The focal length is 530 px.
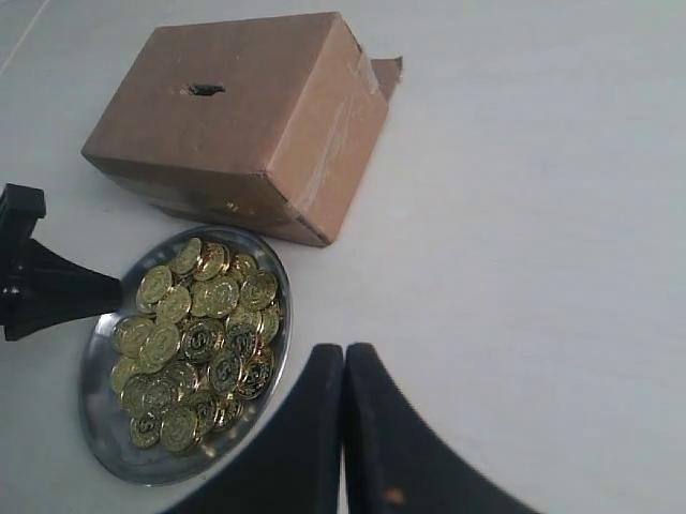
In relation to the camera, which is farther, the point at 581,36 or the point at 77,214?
the point at 77,214

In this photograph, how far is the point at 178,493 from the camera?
0.379 m

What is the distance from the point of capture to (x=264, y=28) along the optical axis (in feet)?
1.304

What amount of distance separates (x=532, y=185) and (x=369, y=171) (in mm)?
129

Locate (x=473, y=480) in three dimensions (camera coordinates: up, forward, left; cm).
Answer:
(-3.1, 6.8, -1.7)

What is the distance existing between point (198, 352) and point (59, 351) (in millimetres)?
179

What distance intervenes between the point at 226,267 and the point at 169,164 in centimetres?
10.4

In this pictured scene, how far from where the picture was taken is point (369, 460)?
7.3cm

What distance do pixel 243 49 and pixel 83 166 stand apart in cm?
32.7

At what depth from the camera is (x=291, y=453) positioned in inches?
2.90

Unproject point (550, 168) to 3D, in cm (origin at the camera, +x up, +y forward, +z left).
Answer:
(4.6, 36.5, -14.3)

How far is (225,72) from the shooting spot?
1.284 ft

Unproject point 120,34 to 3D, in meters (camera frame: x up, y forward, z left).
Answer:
(0.277, 0.733, 0.303)

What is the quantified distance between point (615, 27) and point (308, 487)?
1.415ft

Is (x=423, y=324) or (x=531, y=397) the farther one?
(x=423, y=324)

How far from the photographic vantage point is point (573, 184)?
1.155 ft

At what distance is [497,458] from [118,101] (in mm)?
384

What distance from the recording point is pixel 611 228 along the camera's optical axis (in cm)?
32.9

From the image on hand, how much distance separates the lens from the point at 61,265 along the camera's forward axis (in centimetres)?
38.3

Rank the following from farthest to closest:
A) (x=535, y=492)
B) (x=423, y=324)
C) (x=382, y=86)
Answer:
(x=382, y=86), (x=423, y=324), (x=535, y=492)

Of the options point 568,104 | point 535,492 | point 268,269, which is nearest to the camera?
point 535,492

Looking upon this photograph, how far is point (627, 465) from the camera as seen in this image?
10.68 inches

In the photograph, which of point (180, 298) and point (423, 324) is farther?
point (180, 298)
